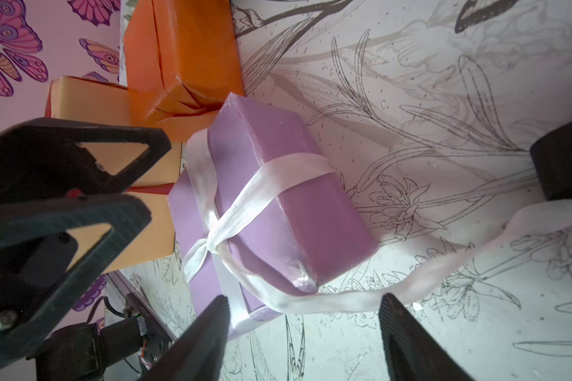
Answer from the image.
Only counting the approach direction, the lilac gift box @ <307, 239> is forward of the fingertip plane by 3.3 cm.
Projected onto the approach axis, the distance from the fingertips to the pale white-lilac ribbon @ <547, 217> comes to 3.3 cm.
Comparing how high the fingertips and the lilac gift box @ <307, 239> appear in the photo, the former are lower.
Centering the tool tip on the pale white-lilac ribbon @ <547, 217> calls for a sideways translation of 12.7 cm to the right.
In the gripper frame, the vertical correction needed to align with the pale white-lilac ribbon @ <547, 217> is 2.3 cm up.
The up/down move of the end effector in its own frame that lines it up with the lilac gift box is 0.8 cm up.
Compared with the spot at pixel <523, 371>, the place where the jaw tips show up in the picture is higher.
